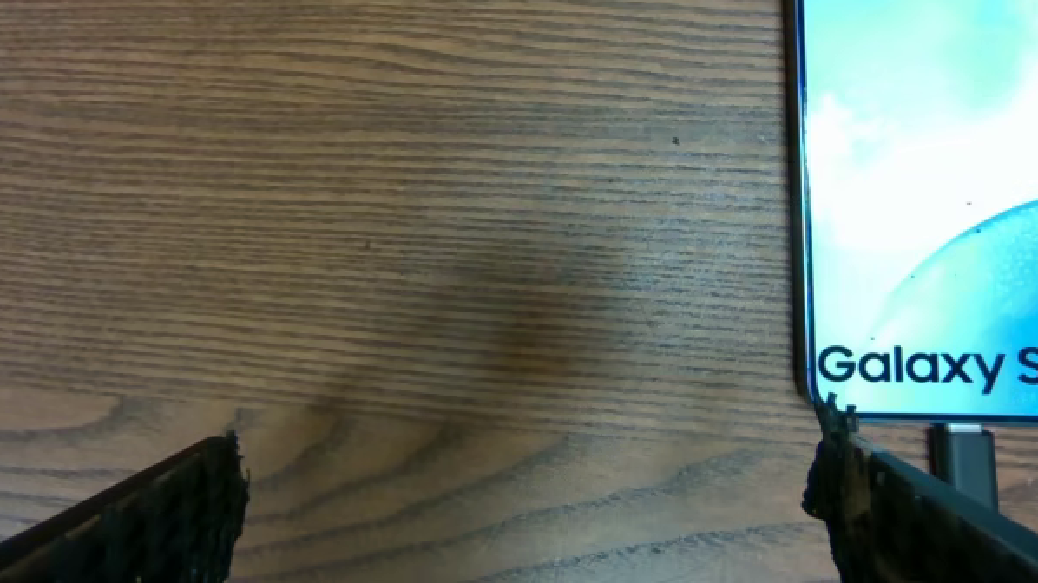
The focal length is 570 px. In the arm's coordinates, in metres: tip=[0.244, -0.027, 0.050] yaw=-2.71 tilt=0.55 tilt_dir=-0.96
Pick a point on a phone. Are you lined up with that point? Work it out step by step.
Phone: pixel (926, 59)
Going straight down, the gripper lands at: (533, 412)
Gap right in the image ~ 0.102 m
Gap up in the image ~ 0.092 m
Image right, in the arm's axes = (cos(yaw), sin(yaw)) = (cos(-2.71), sin(-2.71)) = (-0.908, -0.418)
Image up, in the arm's axes = (-sin(yaw), cos(yaw)) = (0.418, -0.908)
Move = gap right * image right + gap up * image up = 0.102 * (-0.908, -0.418) + 0.092 * (0.418, -0.908) = (-0.054, -0.126) m
New position = tip + move = (0.244, -0.027) + (-0.054, -0.126) = (0.190, -0.153) m
Length of the move = sqrt((-0.054)**2 + (-0.126)**2) = 0.137 m
Lined up (within 0.02 m)? 0.137 >= 0.02, so no
